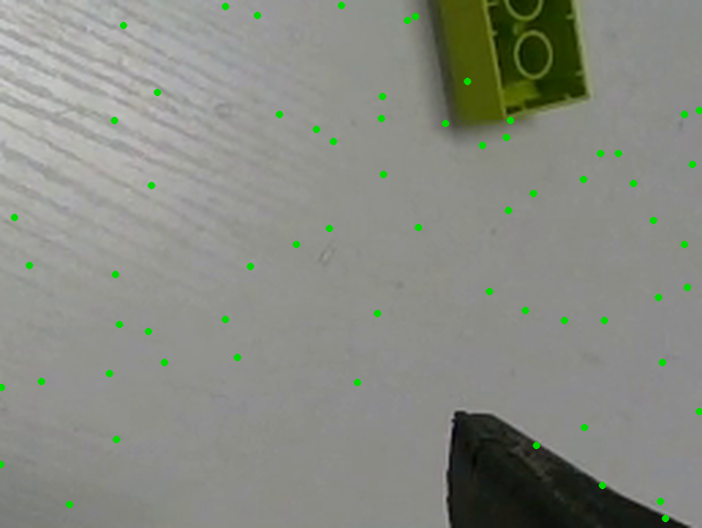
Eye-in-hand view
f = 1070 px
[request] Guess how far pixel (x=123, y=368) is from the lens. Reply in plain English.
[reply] Roughly 27.1 cm.
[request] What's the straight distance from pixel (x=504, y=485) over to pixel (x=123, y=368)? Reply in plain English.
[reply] roughly 16.6 cm
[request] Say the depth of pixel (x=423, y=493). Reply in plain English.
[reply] Around 32.1 cm.
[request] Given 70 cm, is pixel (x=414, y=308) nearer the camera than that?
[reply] yes
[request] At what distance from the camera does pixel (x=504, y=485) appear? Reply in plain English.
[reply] Somewhere near 12.3 cm.
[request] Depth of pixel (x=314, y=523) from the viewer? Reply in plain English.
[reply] Its depth is about 30.2 cm.
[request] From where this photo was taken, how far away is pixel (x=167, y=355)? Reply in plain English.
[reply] The camera is 27.7 cm from pixel (x=167, y=355).
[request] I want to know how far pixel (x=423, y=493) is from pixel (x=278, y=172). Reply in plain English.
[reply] I get 10.6 cm.
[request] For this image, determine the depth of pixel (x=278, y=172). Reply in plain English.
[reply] Its depth is about 29.3 cm.
